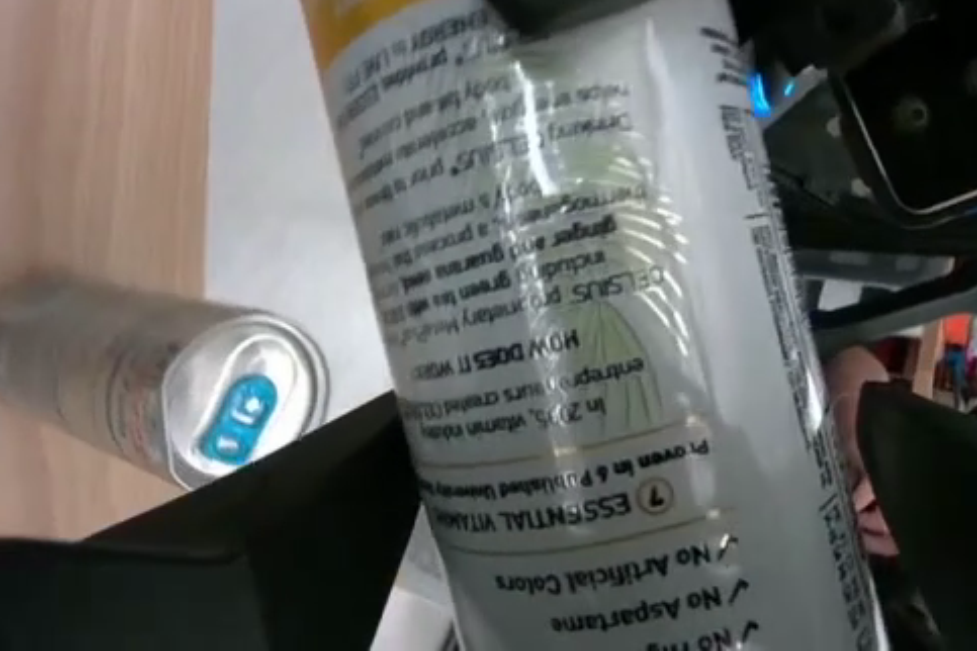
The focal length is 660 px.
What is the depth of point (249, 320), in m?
0.178
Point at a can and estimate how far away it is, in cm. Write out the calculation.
Pixel: (183, 381)
Endpoints: (134, 462), (164, 295)
Size in pixels = √((164 − 134)² + (462 − 295)²) = 170 px
Physical size ≈ 4.7 cm
Depth = focal length × physical size / size in pixels = 660 × 4.7 / 170 = 18.2 cm
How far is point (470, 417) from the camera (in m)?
0.076
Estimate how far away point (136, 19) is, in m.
0.264
